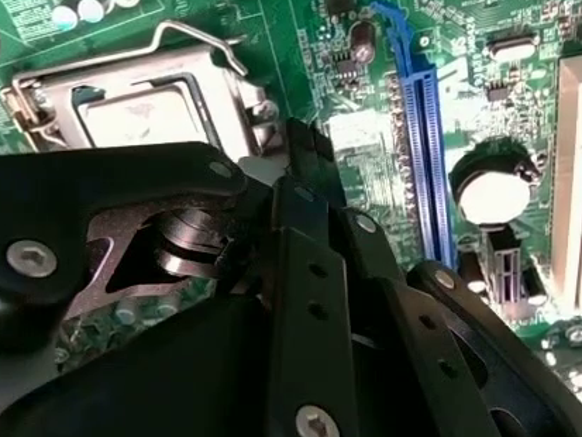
Please determine how far apart pixel column 275, row 151 and pixel column 10, row 368 are.
(A) 96 mm (B) 63 mm
Answer: (A) 96 mm
Find the distance between pixel column 364, row 405 and pixel column 495, row 124.
(A) 21 mm (B) 10 mm (C) 98 mm (D) 46 mm
Answer: (C) 98 mm
Camera distance of pixel column 264, row 286?
(A) 94 mm (B) 53 mm
Answer: (A) 94 mm
How far does pixel column 264, row 286 sit from pixel column 138, row 103?
(A) 113 mm (B) 75 mm
Answer: (B) 75 mm
Depth estimate for pixel column 138, row 103, please.
(A) 532 mm (B) 278 mm (C) 1018 mm (D) 145 mm
Answer: (D) 145 mm
Which is nearer to us in this shot, pixel column 364, row 405 or pixel column 275, row 151?
(A) pixel column 364, row 405 (B) pixel column 275, row 151
Answer: (A) pixel column 364, row 405
